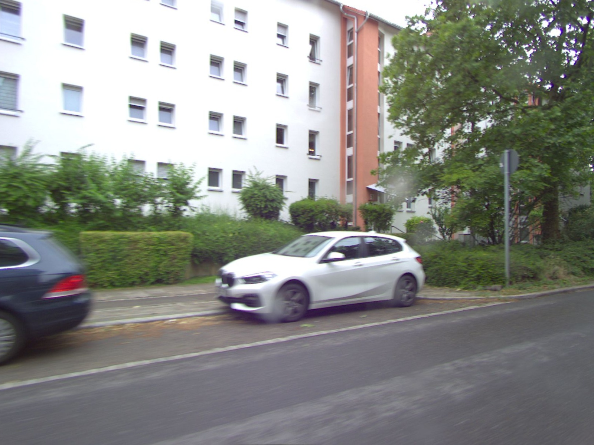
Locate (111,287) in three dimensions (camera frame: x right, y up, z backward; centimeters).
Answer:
(-509, -173, -976)

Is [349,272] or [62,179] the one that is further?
[62,179]

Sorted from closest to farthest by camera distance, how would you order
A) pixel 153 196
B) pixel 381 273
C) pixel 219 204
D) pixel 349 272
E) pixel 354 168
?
pixel 349 272
pixel 381 273
pixel 153 196
pixel 219 204
pixel 354 168

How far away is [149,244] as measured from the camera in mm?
10575

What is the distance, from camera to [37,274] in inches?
157

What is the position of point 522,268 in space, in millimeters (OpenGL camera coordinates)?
(5479, -1082, -9215)

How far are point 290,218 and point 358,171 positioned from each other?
606 centimetres

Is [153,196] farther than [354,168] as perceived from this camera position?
No

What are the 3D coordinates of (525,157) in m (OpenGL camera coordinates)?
(5.90, 1.63, -9.81)

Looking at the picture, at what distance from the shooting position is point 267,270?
5.83 m

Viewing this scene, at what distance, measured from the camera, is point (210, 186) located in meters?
17.4

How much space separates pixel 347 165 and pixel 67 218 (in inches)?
607

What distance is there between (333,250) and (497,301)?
3.42m

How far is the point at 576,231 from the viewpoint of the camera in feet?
43.2

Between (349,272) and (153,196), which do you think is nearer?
(349,272)

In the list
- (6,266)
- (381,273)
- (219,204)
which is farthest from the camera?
(219,204)

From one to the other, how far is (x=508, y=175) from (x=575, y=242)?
17.4ft

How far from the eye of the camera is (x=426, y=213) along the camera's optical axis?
2463 centimetres

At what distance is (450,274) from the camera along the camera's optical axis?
387 inches

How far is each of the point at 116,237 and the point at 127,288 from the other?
1.45 metres

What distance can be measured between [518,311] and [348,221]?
14775 millimetres

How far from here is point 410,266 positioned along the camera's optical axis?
743 centimetres

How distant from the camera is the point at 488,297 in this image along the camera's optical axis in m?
7.79
